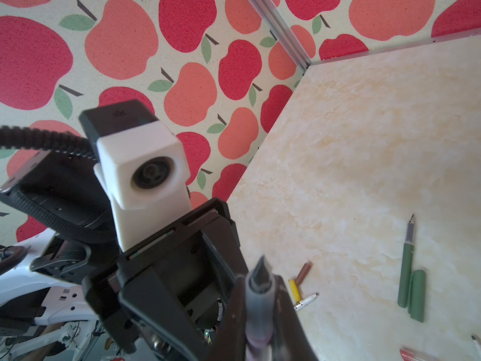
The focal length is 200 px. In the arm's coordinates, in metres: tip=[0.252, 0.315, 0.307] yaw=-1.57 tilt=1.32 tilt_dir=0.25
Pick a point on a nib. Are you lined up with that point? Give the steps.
Nib: pixel (260, 281)
Where the gripper would land if lowered vertically: (417, 339)
Error right in the picture: about 0.022 m (measured in the arm's xy plane; from this camera angle, the point appears left of the landing spot)
Error up in the picture: about -0.007 m (measured in the arm's xy plane; from this camera angle, the point appears above the landing spot)
Picture right, in the arm's axes = (cos(yaw), sin(yaw)) = (cos(-1.57), sin(-1.57)) = (0.001, -1.000)
Picture up, in the arm's axes = (-sin(yaw), cos(yaw)) = (1.000, 0.001)
Move = error right * picture right + error up * picture up = 0.022 * (0.001, -1.000) + (-0.007) * (1.000, 0.001) = (-0.007, -0.022) m
Goal = tip + move = (0.252, 0.315) + (-0.007, -0.022) = (0.245, 0.293) m
Distance to move = sqrt((-0.007)^2 + (-0.022)^2) = 0.023 m
Lined up (within 0.02 m)? 0.023 >= 0.02, so no
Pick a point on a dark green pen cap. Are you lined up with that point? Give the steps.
Dark green pen cap: pixel (418, 275)
Where the gripper would land if lowered vertically: (417, 339)
Error right in the picture: about 0.034 m
Error up in the picture: about 0.060 m
Picture right, in the arm's axes = (cos(yaw), sin(yaw)) = (cos(-1.57), sin(-1.57)) = (0.001, -1.000)
Picture up, in the arm's axes = (-sin(yaw), cos(yaw)) = (1.000, 0.001)
Move = error right * picture right + error up * picture up = 0.034 * (0.001, -1.000) + 0.060 * (1.000, 0.001) = (0.060, -0.034) m
Goal = tip + move = (0.252, 0.315) + (0.060, -0.034) = (0.312, 0.281) m
Distance to move = sqrt(0.060^2 + (-0.034)^2) = 0.069 m
Lined up (within 0.02 m)? 0.069 >= 0.02, so no
